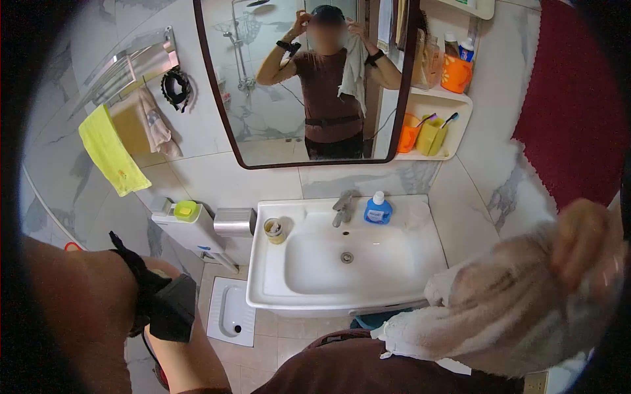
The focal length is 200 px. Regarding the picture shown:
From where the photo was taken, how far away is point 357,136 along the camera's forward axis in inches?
41.11

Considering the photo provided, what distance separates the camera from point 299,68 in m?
0.857

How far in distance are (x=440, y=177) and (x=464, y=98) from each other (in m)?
0.386

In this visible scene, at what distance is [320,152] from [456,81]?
2.743 feet

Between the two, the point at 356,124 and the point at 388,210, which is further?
the point at 356,124

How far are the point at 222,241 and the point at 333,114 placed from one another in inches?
36.84

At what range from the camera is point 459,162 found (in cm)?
60.4

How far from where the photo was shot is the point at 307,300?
691 mm

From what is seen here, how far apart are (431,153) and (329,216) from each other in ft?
1.652

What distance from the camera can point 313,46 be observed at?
2.612 ft

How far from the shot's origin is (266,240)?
81.4 cm

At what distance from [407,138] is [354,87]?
1.364 ft

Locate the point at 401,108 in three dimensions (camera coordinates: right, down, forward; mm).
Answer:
(184, -220, 456)

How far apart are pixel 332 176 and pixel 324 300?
48.5 cm

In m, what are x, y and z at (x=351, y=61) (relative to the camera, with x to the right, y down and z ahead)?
(0.096, -0.549, 0.697)

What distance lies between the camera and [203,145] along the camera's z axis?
639 mm

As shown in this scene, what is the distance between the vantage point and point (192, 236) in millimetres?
920

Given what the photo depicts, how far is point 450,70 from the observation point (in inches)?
14.97

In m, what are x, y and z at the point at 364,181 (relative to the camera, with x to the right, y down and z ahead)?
(0.148, -0.058, 0.826)
